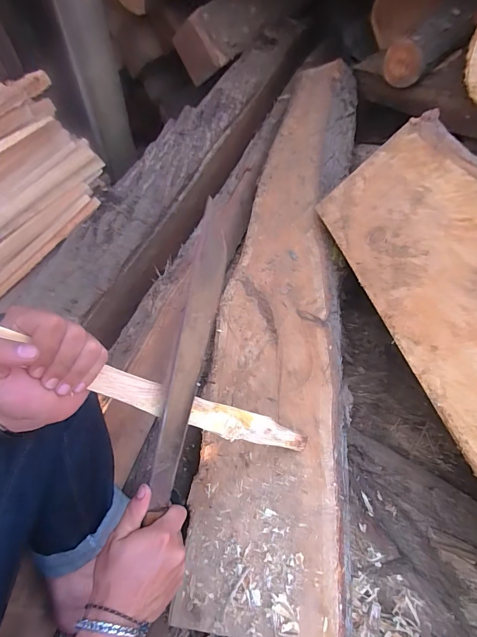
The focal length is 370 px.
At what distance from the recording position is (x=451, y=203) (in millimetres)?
734

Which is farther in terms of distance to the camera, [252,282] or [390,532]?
[252,282]

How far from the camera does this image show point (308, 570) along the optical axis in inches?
19.51

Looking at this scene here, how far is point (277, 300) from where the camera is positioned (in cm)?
86.0

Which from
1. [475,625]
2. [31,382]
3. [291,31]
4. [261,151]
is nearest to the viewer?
[31,382]

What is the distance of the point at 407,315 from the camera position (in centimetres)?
69.0

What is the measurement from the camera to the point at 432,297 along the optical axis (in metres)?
0.674

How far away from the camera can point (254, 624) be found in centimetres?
46.5

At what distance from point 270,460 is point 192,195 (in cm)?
84.1

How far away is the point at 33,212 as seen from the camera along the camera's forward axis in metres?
0.975

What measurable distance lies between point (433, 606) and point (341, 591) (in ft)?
0.782

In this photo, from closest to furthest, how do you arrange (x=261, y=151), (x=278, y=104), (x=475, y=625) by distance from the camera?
(x=475, y=625) < (x=261, y=151) < (x=278, y=104)

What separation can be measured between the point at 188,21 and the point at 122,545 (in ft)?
6.532

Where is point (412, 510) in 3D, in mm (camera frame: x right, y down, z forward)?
(362, 408, 718)

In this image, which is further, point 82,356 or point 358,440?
point 358,440

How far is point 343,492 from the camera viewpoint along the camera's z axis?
55.8cm

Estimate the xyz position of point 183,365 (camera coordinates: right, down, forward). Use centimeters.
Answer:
(-5.5, 5.3, 36.8)

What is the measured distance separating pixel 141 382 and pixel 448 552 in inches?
27.35

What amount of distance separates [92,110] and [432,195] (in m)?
1.335

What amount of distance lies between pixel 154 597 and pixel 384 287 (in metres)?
0.647

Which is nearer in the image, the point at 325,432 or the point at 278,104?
the point at 325,432

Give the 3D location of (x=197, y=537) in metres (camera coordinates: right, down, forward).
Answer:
(-0.070, 0.380, 0.571)

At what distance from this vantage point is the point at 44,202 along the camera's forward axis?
3.260 feet
